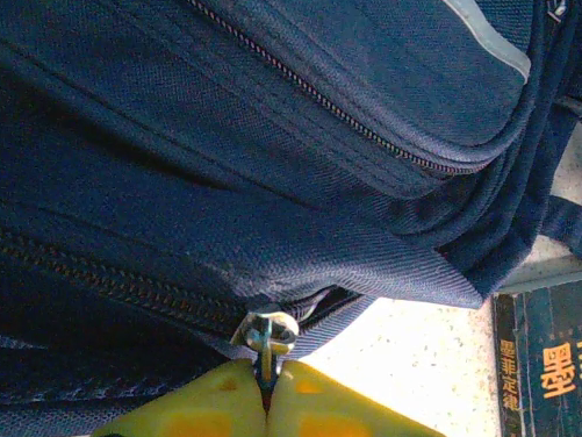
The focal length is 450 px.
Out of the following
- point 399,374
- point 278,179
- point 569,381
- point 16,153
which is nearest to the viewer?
point 16,153

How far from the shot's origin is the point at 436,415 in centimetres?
23.2

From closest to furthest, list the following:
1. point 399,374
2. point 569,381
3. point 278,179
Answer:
point 278,179, point 399,374, point 569,381

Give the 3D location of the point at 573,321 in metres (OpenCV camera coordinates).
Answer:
(0.156, 0.057, 0.259)

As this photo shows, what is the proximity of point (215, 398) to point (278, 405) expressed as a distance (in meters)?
0.01

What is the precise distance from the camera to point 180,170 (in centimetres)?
11.5

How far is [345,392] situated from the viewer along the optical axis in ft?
0.25

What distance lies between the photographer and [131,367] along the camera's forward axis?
4.19 inches

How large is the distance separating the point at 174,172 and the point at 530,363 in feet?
0.72

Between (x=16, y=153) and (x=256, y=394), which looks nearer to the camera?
(x=256, y=394)

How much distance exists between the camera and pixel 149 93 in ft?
0.35

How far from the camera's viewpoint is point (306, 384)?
8.1 centimetres

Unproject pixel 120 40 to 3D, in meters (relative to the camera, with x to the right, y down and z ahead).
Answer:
(-0.038, -0.040, 0.098)

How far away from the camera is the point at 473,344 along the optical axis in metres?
0.25

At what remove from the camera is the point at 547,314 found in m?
0.25

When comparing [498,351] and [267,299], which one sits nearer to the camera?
[267,299]

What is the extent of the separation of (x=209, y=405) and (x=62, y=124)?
7.4 cm

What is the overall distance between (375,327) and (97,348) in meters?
0.14

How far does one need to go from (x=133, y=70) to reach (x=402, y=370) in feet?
0.61

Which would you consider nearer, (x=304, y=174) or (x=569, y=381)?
(x=304, y=174)

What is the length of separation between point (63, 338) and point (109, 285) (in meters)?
0.02

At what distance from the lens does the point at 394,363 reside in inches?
8.72

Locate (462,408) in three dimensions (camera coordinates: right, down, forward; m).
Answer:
(0.090, 0.100, 0.241)
